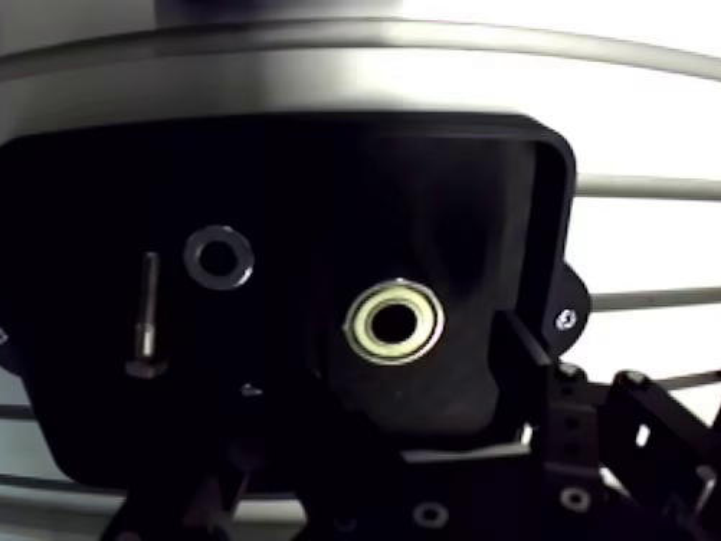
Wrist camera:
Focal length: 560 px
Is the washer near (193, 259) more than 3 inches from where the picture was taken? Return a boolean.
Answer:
true
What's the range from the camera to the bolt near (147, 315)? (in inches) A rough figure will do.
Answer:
7 inches
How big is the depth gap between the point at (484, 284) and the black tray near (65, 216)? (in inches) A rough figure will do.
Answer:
1 inch
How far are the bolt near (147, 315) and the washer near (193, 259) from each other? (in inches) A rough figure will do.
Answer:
1 inch
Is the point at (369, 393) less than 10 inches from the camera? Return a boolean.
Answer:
true
